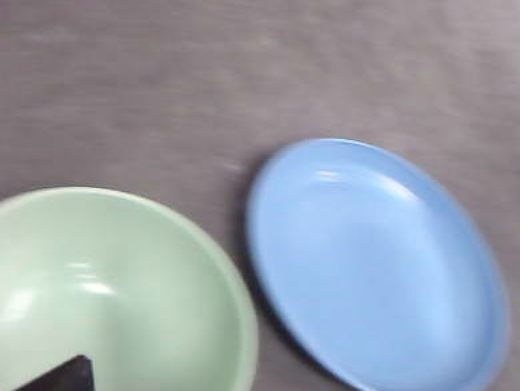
nearest to tool tip (the green bowl near column 62, row 272 vs the blue plate near column 376, row 268) ... The green bowl
